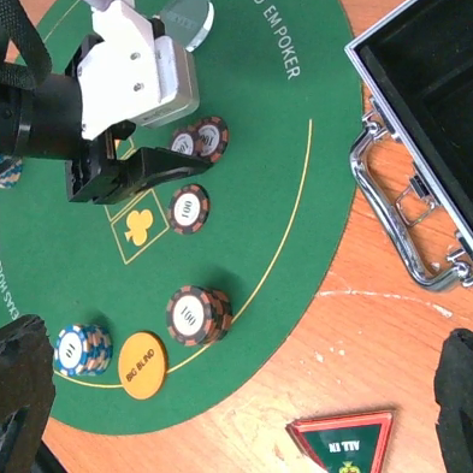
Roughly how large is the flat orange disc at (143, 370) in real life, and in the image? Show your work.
Actual size ≈ 5.0 cm
Opposite edges: (143, 331), (143, 400)
Apparent size = 400 - 331 = 69 px
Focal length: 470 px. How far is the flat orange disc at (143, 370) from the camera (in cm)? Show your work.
Distance = focal length × actual size / apparent size = 470 × 5.0 / 69 = 34.1 cm
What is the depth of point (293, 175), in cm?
33.3
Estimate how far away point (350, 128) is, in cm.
31.6
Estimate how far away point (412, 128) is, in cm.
26.0
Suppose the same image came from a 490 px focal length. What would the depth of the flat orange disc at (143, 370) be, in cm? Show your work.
Distance = focal length × actual size / apparent size = 490 × 5.0 / 69 = 35.5 cm
